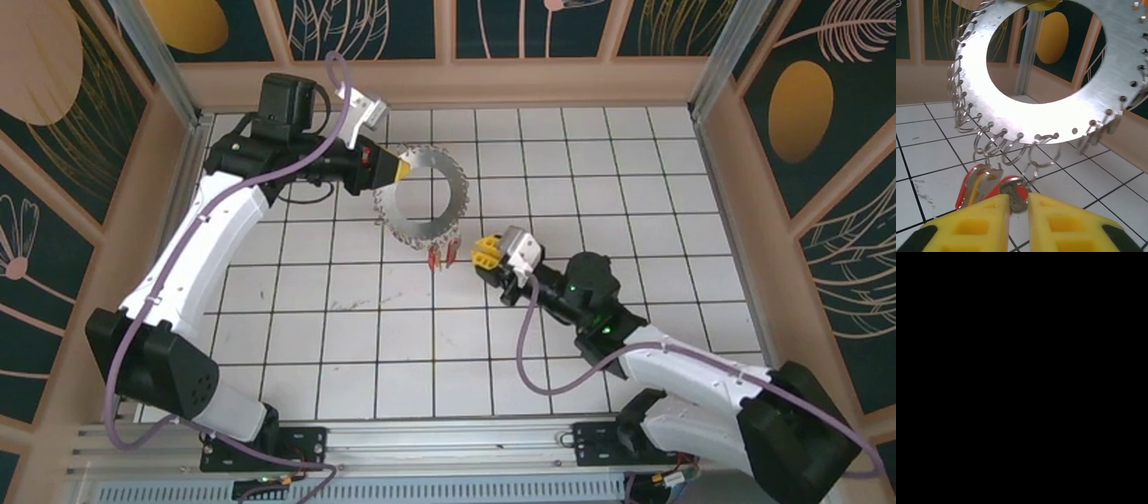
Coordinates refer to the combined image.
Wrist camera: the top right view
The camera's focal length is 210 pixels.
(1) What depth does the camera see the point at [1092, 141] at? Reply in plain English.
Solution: From the lens, the point at [1092, 141] is about 13.0 centimetres away.
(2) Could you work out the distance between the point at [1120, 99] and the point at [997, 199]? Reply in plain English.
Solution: Taking depth into account, the point at [1120, 99] and the point at [997, 199] are 9.4 centimetres apart.
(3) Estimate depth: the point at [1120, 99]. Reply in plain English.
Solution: The camera sees the point at [1120, 99] at a depth of 12.7 centimetres.
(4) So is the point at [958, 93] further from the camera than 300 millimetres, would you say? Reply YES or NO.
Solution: NO
